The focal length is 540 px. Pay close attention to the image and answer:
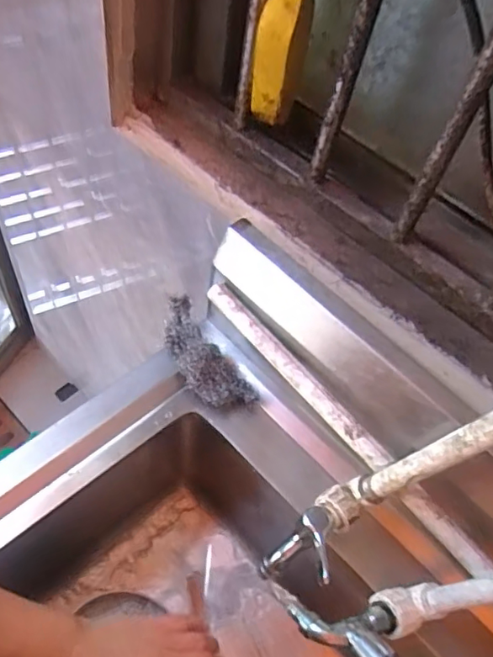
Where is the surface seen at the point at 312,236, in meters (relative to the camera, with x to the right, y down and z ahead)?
(0.062, -0.087, 0.587)

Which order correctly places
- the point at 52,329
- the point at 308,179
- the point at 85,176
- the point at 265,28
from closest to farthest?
the point at 265,28
the point at 308,179
the point at 85,176
the point at 52,329

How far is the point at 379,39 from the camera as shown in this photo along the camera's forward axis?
545 millimetres

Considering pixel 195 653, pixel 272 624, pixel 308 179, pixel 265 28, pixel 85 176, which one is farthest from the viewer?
pixel 85 176

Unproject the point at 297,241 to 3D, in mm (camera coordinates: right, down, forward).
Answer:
(47, -83, 585)

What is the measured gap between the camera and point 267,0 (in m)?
0.524

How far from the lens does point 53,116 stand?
42.88 inches

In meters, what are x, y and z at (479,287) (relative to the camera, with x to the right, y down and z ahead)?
(0.204, -0.030, 0.531)

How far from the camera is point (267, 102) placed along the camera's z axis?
0.582 meters

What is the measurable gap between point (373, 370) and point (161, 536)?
1.282 feet

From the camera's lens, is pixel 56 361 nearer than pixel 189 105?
No

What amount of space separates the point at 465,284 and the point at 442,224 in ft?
0.275

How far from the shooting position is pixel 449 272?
0.550m

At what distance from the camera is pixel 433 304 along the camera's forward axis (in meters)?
0.554

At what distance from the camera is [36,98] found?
104.2cm

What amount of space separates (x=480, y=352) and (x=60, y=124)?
92.0 cm

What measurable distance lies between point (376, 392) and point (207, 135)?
0.354 metres

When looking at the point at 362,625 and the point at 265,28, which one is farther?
the point at 265,28

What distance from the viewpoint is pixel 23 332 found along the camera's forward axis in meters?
1.423

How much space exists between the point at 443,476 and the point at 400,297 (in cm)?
17.6

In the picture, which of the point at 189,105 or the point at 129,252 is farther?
the point at 129,252

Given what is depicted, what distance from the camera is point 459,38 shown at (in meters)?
0.514

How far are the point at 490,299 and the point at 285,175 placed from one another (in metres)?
0.236
